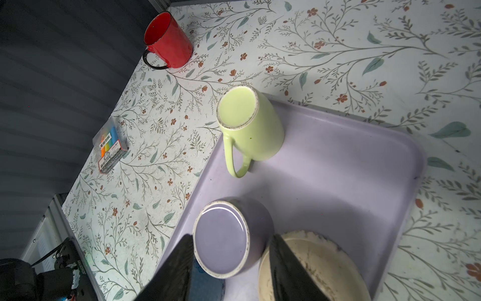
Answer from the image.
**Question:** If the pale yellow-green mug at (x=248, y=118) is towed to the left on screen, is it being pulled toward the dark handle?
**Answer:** Yes.

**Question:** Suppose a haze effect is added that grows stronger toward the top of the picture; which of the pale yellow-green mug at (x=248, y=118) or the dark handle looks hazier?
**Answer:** The dark handle.

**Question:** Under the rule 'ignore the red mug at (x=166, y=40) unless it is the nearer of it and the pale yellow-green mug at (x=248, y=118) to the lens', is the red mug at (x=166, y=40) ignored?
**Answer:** Yes.

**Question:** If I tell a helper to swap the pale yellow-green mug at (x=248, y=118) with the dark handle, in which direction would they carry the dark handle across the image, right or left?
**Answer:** Right.

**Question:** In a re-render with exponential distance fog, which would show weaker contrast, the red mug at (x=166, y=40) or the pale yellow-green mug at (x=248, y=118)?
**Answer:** The red mug.

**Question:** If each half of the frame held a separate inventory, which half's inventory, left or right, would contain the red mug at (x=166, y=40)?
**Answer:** Left.

